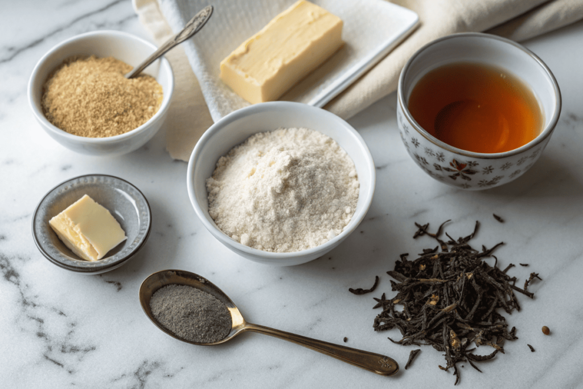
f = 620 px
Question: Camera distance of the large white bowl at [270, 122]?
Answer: 37.6 centimetres

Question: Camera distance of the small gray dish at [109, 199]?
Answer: 37.4 centimetres

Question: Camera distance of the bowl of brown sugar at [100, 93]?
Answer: 38.3 centimetres

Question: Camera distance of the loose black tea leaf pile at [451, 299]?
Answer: 34.5 centimetres

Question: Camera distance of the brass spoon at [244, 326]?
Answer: 34.6 centimetres

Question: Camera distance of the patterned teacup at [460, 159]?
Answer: 33.8 centimetres

